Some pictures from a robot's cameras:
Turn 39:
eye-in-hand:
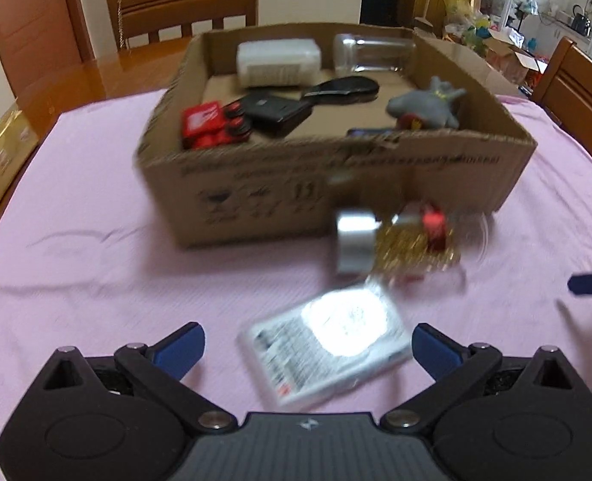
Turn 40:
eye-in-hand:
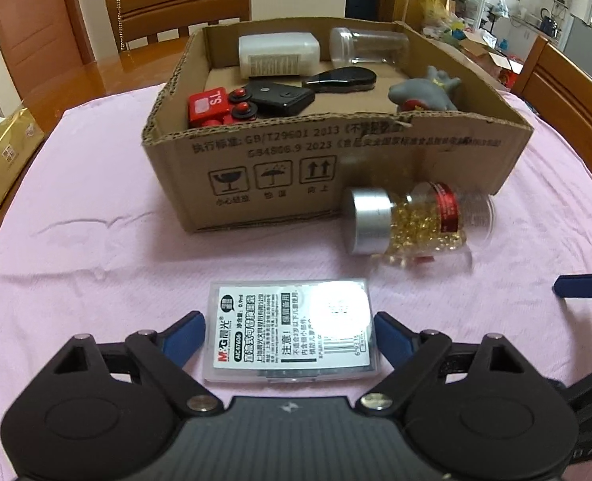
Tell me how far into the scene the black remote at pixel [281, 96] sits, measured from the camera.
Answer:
~22.6 cm
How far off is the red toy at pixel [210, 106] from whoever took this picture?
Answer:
~19.3 cm
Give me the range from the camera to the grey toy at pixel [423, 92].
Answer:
~19.6 cm
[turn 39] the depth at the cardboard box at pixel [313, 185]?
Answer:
~17.3 cm
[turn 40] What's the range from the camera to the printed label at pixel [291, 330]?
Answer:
~13.8 cm
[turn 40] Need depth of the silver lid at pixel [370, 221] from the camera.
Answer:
~14.8 cm
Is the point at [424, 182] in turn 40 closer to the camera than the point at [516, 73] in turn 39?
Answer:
yep
